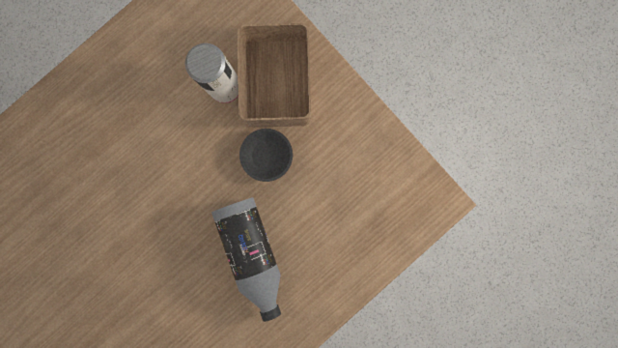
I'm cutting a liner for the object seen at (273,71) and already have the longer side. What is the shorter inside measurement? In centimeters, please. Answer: 10.0
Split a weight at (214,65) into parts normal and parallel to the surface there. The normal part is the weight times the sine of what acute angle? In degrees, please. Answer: 89
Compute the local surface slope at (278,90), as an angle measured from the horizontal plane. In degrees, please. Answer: 0
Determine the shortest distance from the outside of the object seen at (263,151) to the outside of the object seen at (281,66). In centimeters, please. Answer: 0.6
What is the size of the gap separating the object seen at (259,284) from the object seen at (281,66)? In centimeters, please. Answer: 11.3
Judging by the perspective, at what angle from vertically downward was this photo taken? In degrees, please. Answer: 2
